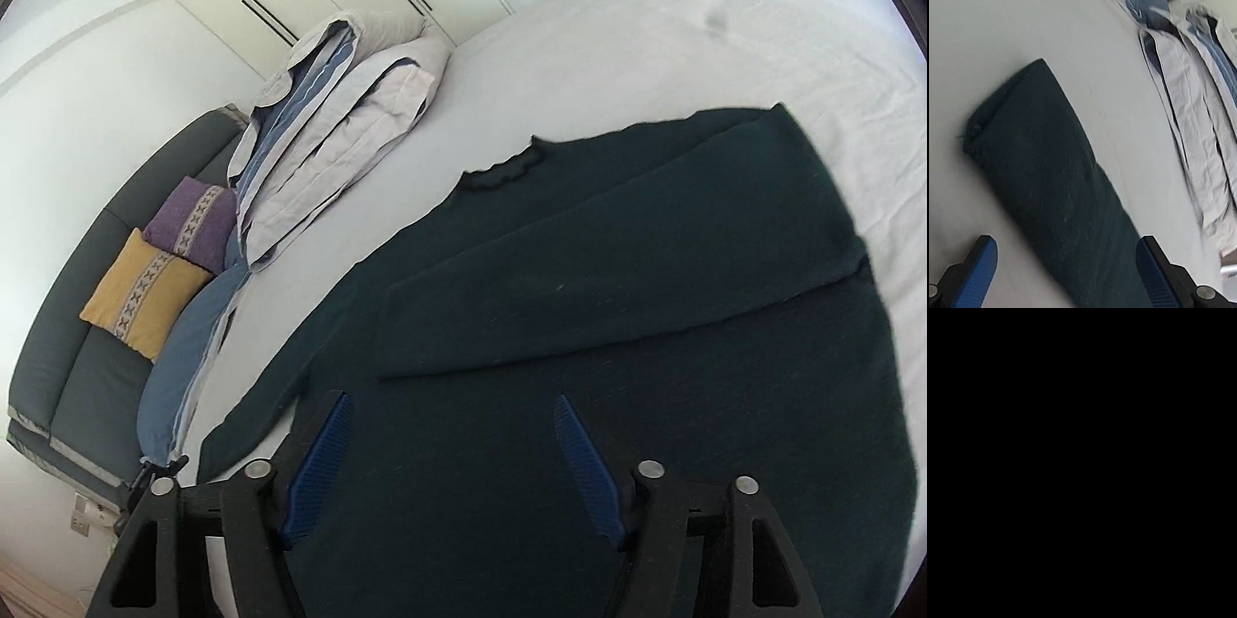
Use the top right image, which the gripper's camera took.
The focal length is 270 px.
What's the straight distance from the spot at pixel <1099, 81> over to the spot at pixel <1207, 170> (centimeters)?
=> 51.6 cm
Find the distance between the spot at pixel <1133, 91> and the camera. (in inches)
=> 16.1 in
